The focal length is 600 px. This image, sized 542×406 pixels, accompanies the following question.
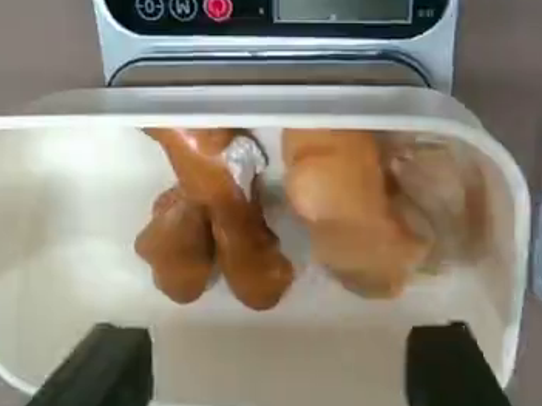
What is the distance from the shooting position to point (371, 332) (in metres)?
0.257

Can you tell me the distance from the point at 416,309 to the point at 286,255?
6.0 centimetres

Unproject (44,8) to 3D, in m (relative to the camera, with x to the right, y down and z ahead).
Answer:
(-0.101, -0.087, 0.269)

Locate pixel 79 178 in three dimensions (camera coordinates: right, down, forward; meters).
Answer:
(-0.083, -0.011, 0.269)

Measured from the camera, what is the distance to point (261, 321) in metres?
0.271

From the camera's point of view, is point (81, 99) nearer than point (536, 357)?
Yes

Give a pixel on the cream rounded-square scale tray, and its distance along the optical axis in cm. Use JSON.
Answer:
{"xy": [209, 377], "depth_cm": 24.8}

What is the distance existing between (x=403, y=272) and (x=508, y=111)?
0.088 meters

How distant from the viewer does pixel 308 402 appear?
229 mm

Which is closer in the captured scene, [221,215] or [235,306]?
[221,215]

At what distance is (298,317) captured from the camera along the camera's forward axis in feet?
0.883

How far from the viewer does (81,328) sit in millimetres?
272

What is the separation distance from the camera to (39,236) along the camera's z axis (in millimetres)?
265

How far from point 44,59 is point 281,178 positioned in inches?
5.05

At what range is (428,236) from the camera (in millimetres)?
227

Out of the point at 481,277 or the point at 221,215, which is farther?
the point at 221,215

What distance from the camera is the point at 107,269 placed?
285 millimetres

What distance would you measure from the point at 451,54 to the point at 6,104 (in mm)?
210
